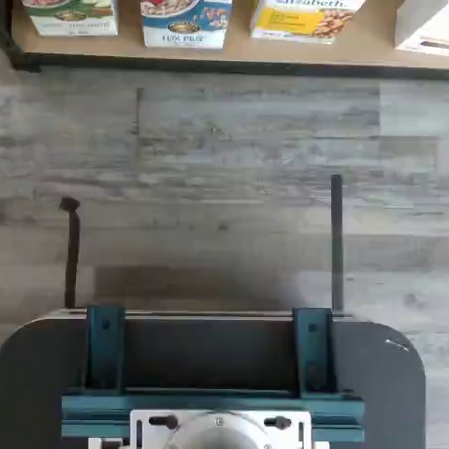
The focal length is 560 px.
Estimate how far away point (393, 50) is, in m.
0.908
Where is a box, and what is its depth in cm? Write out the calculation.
Position in the image: (185, 23)
Endpoints: (142, 24), (228, 24)
Span in the image = 228 - 142 = 86 px
True span ≈ 12.5 cm
Distance from the camera = focal length · true span / span in the image = 560 · 12.5 / 86 = 81.4 cm
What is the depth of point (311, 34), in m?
0.872
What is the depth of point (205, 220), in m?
0.985
